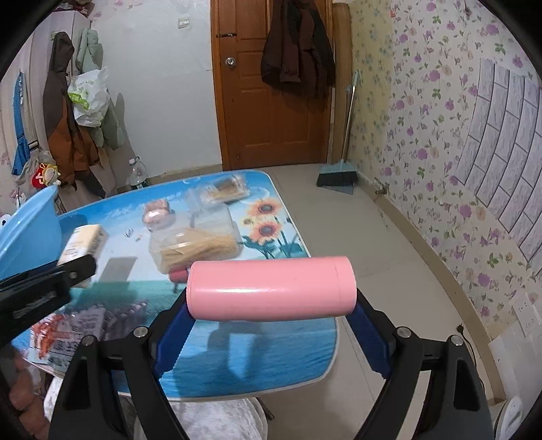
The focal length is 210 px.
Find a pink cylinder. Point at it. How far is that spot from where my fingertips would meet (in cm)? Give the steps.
Where the fingertips would meet: at (273, 289), depth ≈ 12.9 cm
Pink cylinder: at (287, 289), depth ≈ 9.3 cm
Forward = object depth − fingertip depth = 9.3 − 12.9 = -3.6 cm
Right of the fingertips ≈ 0.6 cm
Down from the fingertips ≈ -1.0 cm
Straight-line distance = √(forward² + right² + down²) = √((-3.6)² + 0.6² + (-1.0)²) = 3.8 cm
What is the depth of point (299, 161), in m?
1.714
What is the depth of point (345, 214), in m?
1.194
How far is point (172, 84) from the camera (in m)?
1.081
